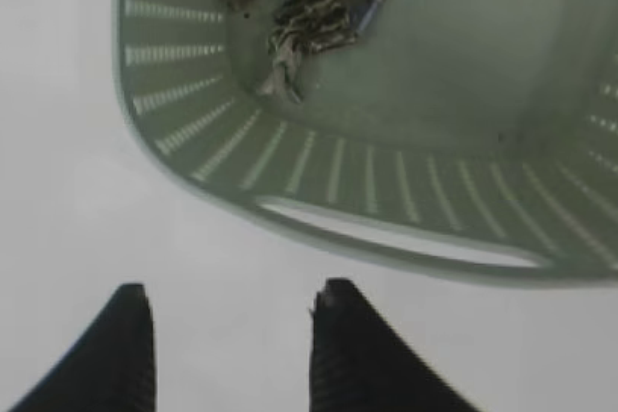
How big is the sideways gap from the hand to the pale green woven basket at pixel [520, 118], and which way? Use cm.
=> 9.7 to the right
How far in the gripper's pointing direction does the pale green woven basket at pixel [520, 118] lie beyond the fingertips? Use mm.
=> 123
